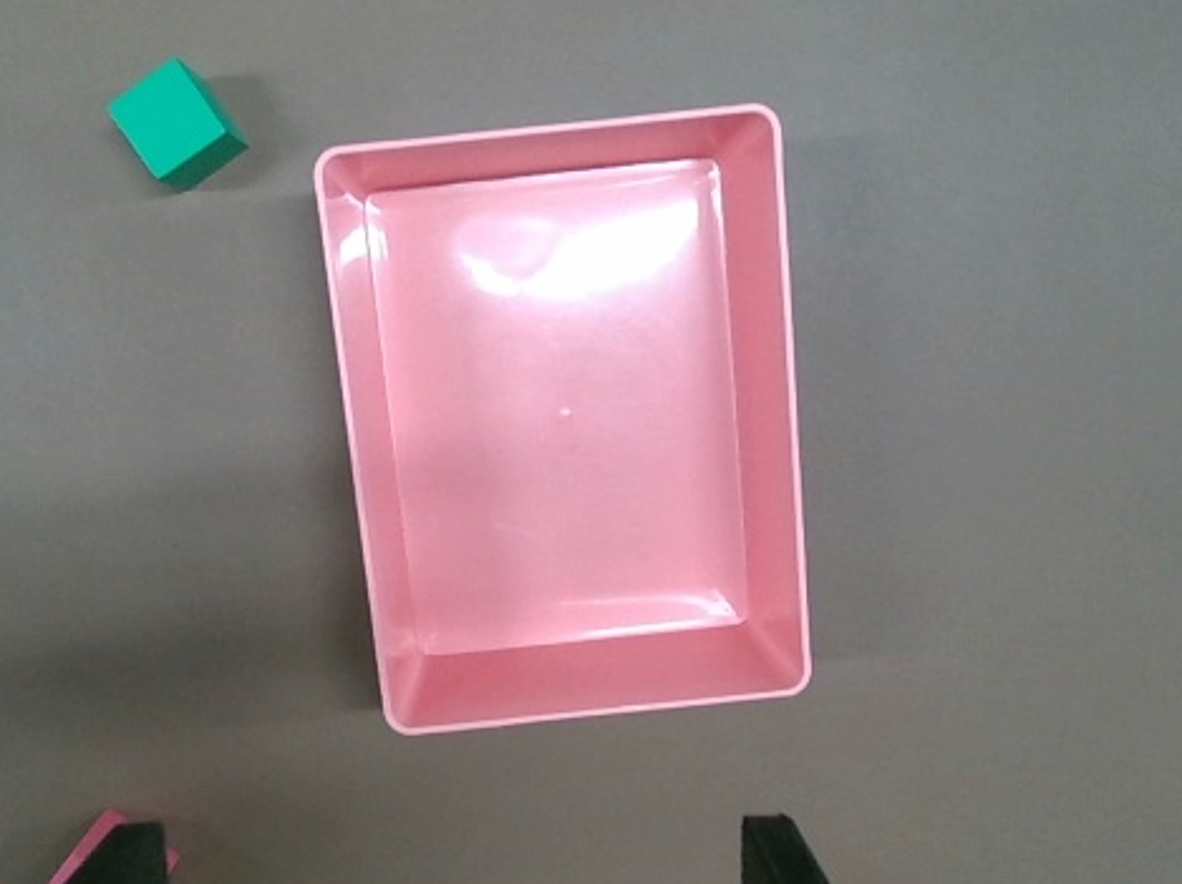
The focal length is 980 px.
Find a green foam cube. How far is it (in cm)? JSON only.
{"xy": [170, 119], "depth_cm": 53.9}
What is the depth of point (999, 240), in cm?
60.4
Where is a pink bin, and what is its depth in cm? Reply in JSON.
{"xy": [560, 295], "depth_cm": 60.6}
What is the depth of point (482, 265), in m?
0.602
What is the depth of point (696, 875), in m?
0.677
